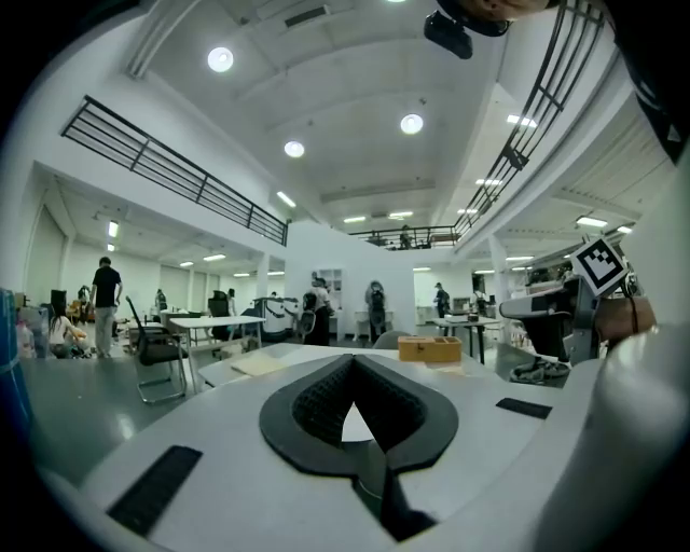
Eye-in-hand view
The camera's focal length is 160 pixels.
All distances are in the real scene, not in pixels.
Q: Measure how far the point at 251,331 and the point at 334,128 are from each other.
A: 600 cm.
Q: Is the point at 349,164 nearer than 1000 cm to the camera or not? True or false?
A: True.
Q: Can you measure the point at 443,261 to the point at 349,164?
A: 513 cm.
